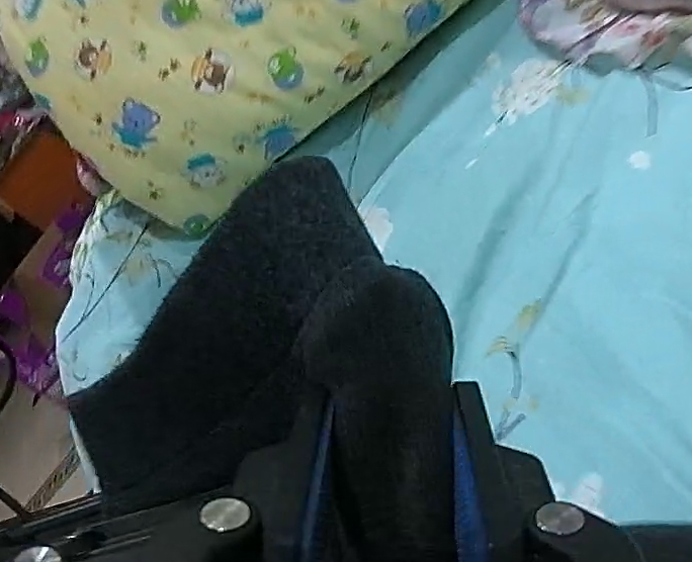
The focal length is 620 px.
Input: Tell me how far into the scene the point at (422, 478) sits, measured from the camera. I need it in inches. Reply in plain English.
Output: Relative to the camera, the point at (422, 478) sits at a depth of 4.7 inches.
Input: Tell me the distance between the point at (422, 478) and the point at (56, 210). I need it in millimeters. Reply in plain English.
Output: Going straight from the point at (422, 478) to the point at (56, 210) covers 2621 millimeters.
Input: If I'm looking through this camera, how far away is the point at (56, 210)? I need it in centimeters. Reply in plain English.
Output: The camera is separated from the point at (56, 210) by 240.8 centimeters.
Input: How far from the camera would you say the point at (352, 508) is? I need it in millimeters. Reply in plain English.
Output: Looking through the camera, the point at (352, 508) is about 119 millimeters away.
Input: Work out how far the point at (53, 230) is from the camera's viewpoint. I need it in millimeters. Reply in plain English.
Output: Looking through the camera, the point at (53, 230) is about 2418 millimeters away.
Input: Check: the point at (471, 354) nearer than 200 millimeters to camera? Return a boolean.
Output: False
